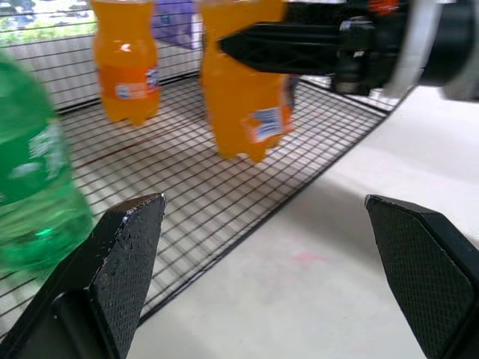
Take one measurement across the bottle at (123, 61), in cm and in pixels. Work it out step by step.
Actual size ≈ 5.5 cm
Edges: (97, 64), (156, 59)
Size in the image = √((156 - 97)² + (64 - 59)²) = 59 px
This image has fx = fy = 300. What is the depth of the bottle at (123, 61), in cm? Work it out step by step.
Distance from the camera = focal length × actual size / size in the image = 300 × 5.5 / 59 = 28.0 cm
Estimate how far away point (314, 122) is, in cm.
36.2
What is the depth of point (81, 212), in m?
0.182
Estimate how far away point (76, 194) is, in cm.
17.9
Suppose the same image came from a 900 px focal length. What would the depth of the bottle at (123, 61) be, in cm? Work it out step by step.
Distance from the camera = focal length × actual size / size in the image = 900 × 5.5 / 59 = 83.9 cm
